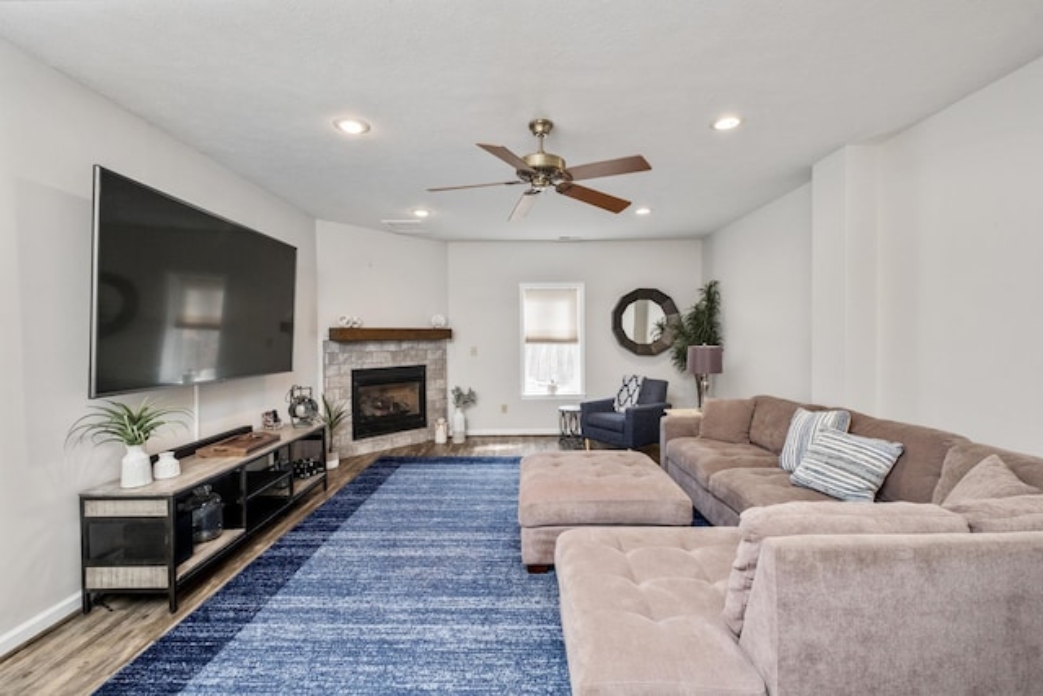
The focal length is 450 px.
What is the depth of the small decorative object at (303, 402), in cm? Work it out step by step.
Edges: (300, 385), (300, 425)
Physical size ~ 34.3 cm
Apparent size = 425 - 385 = 40 px
Depth = focal length * physical size / apparent size = 450 * 34.3 / 40 = 385.9 cm
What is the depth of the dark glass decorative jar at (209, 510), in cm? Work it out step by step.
Edges: (205, 484), (208, 541)
Physical size ~ 32.6 cm
Apparent size = sqrt((208 - 205)**2 + (541 - 484)**2) = 57 px
Depth = focal length * physical size / apparent size = 450 * 32.6 / 57 = 257.4 cm
